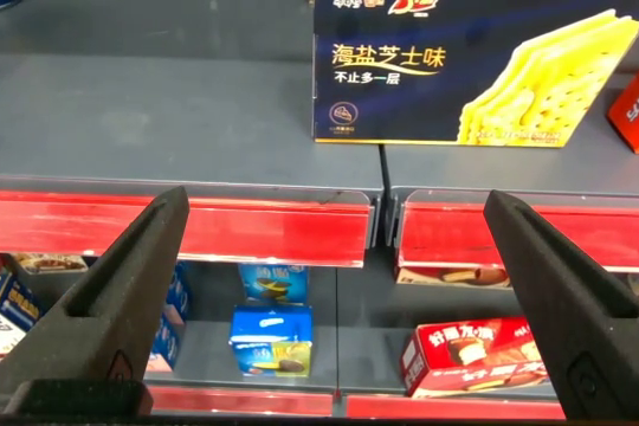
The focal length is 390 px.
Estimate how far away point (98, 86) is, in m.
0.287
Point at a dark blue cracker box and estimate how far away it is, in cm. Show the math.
Position in the image: (479, 71)
Opposite edges: (314, 73), (612, 73)
Apparent size = 612 - 314 = 298 px
True size ~ 15.9 cm
Depth = focal length * true size / apparent size = 390 * 15.9 / 298 = 20.8 cm
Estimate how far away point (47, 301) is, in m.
0.583
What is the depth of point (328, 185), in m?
0.228
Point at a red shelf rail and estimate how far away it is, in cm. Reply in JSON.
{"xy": [278, 225], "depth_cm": 22.7}
